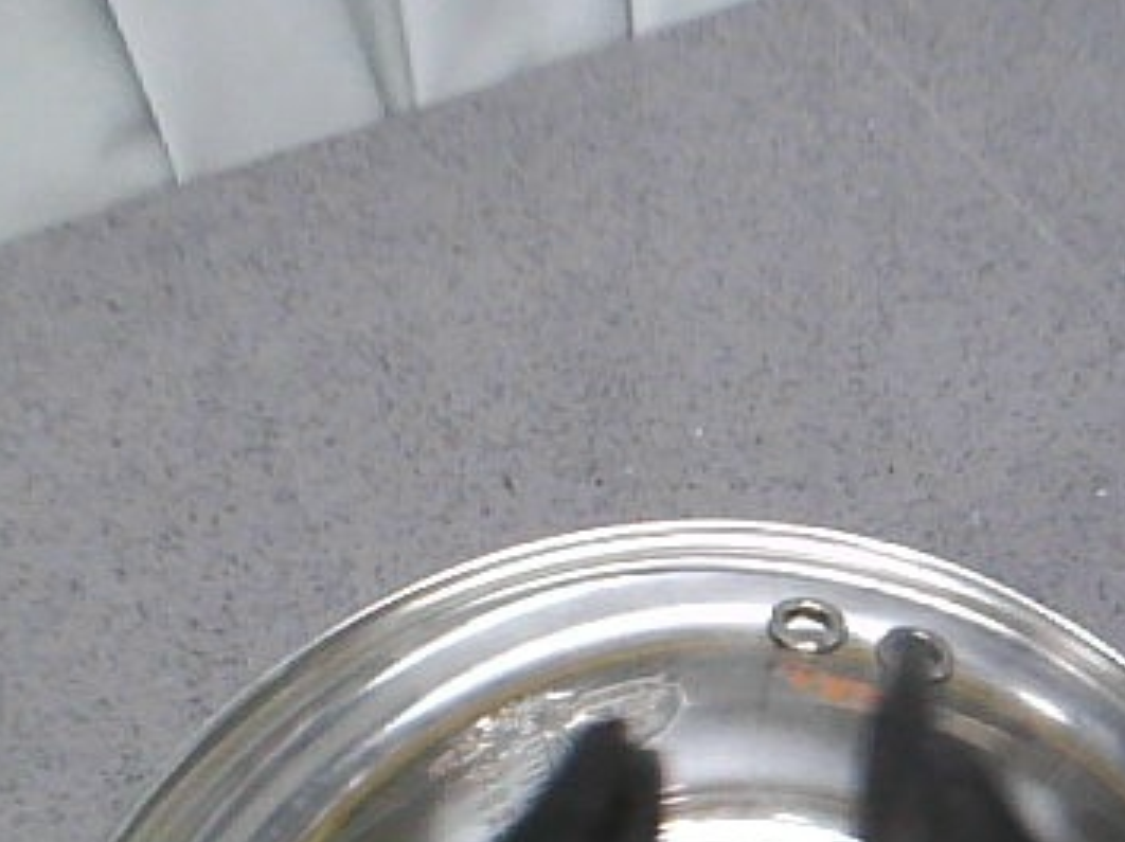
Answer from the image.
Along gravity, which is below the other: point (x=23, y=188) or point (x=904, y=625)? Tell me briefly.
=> Point (x=23, y=188) is lower.
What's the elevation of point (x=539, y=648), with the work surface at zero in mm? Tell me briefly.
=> Its height is 129 mm.
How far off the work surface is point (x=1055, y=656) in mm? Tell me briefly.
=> Its height is 138 mm.
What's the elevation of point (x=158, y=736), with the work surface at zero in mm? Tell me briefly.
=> It's 0 mm up.
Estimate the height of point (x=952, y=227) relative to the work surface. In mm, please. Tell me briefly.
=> Its height is 0 mm.
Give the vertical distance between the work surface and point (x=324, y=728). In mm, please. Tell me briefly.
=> It's 137 mm up.
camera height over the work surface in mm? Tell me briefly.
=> The camera is at 409 mm.
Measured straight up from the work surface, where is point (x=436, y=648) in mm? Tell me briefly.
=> It's 139 mm up.
